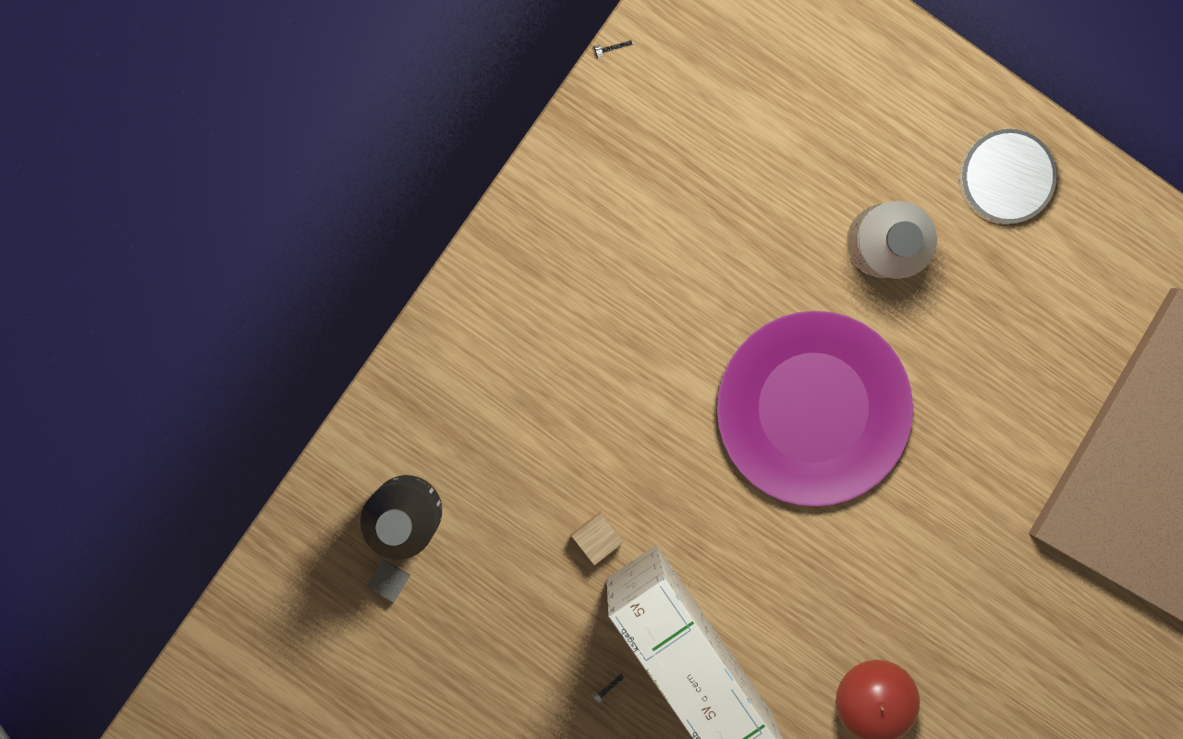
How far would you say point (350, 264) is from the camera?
3434mm

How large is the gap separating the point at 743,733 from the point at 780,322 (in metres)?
0.44

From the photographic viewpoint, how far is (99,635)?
344.8cm

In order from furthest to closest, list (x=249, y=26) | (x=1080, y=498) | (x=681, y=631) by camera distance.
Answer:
1. (x=249, y=26)
2. (x=1080, y=498)
3. (x=681, y=631)

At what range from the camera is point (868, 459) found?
2.75 metres

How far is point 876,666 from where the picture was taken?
2718 mm

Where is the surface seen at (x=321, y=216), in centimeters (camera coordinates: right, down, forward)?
(-30.6, -17.3, 343.2)

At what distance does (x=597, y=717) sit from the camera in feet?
9.09

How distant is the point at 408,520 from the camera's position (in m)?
2.58

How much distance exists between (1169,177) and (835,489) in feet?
2.86

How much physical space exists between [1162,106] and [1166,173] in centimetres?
7.5

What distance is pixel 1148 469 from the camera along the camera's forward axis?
2.72 meters

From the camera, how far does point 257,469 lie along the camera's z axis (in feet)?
11.29

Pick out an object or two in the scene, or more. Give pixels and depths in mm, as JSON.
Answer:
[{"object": "cube", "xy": [597, 538], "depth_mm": 2731}, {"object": "can", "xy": [1007, 176], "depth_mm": 2719}]

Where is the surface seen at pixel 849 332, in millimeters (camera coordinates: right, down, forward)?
(233, -34, 2742)

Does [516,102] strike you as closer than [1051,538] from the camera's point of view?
No

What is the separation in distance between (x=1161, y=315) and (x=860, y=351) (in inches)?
10.67

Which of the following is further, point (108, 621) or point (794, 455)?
point (108, 621)
